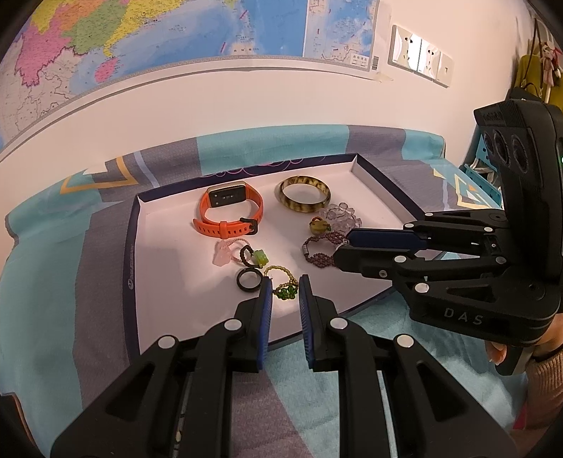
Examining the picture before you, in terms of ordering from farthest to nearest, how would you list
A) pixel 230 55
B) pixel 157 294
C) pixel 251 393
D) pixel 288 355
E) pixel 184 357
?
pixel 230 55, pixel 157 294, pixel 288 355, pixel 251 393, pixel 184 357

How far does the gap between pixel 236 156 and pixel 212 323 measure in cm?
23.4

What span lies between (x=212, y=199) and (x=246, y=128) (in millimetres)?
142

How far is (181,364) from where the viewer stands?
6.2 cm

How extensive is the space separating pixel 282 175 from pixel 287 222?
72 millimetres

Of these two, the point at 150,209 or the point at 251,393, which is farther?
the point at 150,209

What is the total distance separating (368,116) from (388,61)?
12.7 cm

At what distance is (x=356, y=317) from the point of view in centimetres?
16.0

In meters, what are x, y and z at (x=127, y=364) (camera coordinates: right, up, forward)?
(-0.118, -0.104, 0.111)

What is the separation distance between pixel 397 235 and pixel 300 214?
0.386 ft

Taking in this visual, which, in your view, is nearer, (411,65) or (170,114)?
(170,114)

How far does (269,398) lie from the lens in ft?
0.376

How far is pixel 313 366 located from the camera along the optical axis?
0.220 ft

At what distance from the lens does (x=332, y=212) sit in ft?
0.731

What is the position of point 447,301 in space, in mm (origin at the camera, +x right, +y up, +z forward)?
(70, -31, 69)

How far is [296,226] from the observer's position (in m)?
0.223

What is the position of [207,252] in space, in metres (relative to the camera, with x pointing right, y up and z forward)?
(-0.068, -0.022, 0.193)

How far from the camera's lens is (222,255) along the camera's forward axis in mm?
182

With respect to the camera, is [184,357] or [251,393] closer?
[184,357]

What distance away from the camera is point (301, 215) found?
236 mm

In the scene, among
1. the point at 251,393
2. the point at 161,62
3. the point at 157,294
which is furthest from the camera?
the point at 161,62

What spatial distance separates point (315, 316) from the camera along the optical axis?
85 mm

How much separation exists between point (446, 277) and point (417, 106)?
0.480m
